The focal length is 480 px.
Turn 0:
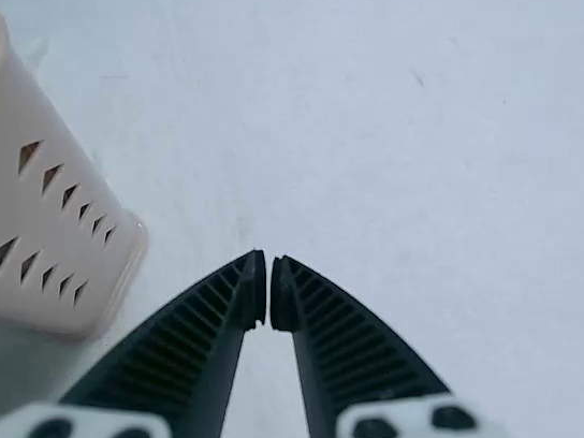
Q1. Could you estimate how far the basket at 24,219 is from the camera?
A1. 5.7 inches

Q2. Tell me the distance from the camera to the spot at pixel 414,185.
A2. 11.3 inches

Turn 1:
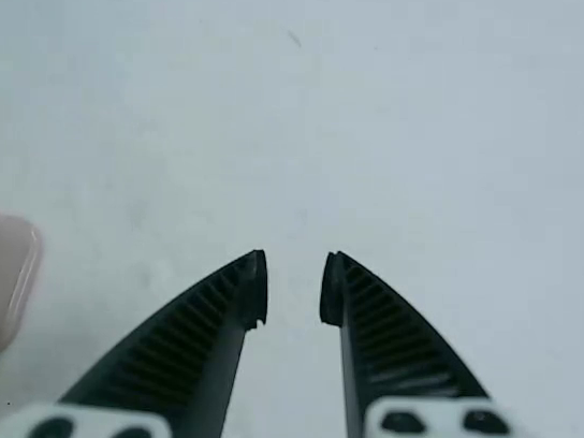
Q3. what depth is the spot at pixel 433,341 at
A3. 3.9 inches

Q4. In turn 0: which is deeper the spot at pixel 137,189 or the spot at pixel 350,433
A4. the spot at pixel 137,189

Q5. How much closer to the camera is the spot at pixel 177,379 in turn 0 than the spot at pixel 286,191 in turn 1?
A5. 7.8 inches

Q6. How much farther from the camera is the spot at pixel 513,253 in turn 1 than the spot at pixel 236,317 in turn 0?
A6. 6.6 inches

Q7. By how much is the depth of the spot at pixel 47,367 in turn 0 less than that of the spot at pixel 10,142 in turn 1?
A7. 1.7 inches

